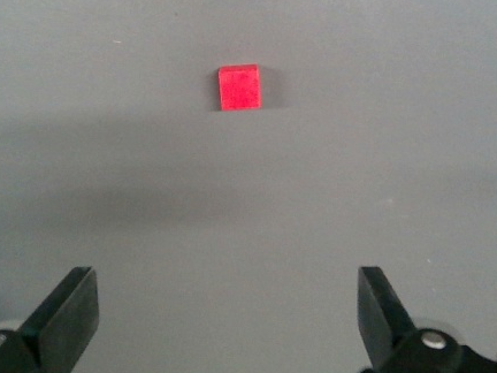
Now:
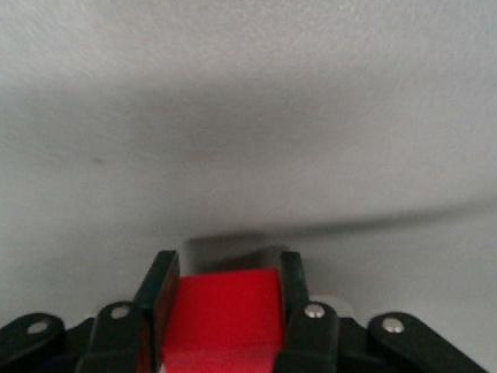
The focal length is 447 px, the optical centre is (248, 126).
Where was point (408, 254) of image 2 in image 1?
[283, 68]
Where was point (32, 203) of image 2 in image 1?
[143, 27]
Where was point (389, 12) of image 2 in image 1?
out of view
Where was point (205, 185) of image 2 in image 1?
[212, 29]
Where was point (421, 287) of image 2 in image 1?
[287, 82]
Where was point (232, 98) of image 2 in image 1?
out of view
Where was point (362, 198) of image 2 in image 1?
[269, 42]
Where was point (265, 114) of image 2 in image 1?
[238, 4]
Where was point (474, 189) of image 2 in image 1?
[309, 45]
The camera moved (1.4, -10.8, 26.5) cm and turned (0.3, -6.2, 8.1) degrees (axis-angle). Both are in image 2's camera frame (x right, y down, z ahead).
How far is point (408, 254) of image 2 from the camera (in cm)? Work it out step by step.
Same point in image 1: (283, 68)
Lens distortion: small
Without the rotation = (283, 68) rotated by (-0.3, 6.2, -8.1) degrees = (324, 62)
Shift in y = 62 - 254 = -192 px
Pixels from centre = 62 - 126 = -64 px
Depth = (focal length * move down - pixels from centre * move ahead) / shift = (447 * (-10.8) - (-64) * 26.5) / (-192) = (-4827.6 - (-1696)) / (-192) = -3131.6 / (-192) = 16.3 cm
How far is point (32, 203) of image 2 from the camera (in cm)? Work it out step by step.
Same point in image 1: (143, 27)
Lens distortion: small
Without the rotation = (143, 27) rotated by (-0.3, 6.2, -8.1) degrees = (181, 44)
Shift in y = 44 - 203 = -159 px
Pixels from centre = 44 - 126 = -82 px
Depth = (focal length * move down - pixels from centre * move ahead) / shift = (447 * (-10.8) - (-82) * 26.5) / (-159) = (-4827.6 - (-2173)) / (-159) = -2654.6 / (-159) = 16.7 cm
